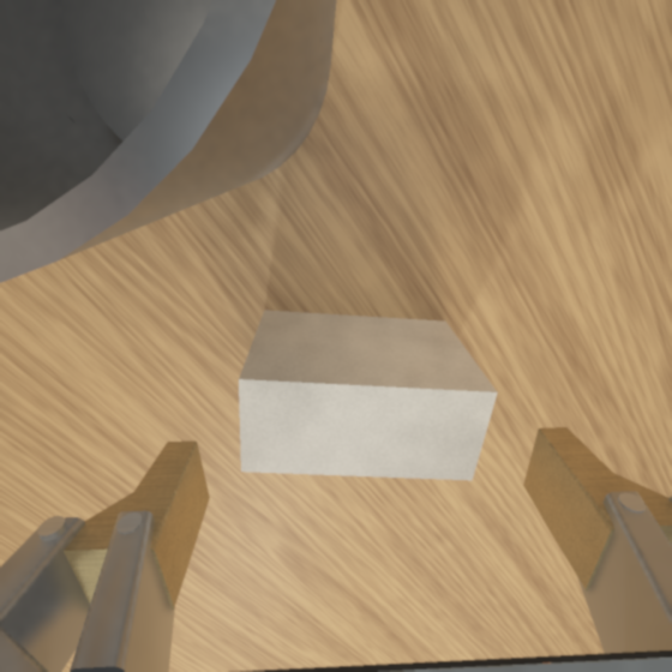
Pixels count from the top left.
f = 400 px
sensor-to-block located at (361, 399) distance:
10 cm.
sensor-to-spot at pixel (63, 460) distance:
17 cm.
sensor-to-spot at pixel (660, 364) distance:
15 cm.
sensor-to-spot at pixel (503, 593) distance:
21 cm.
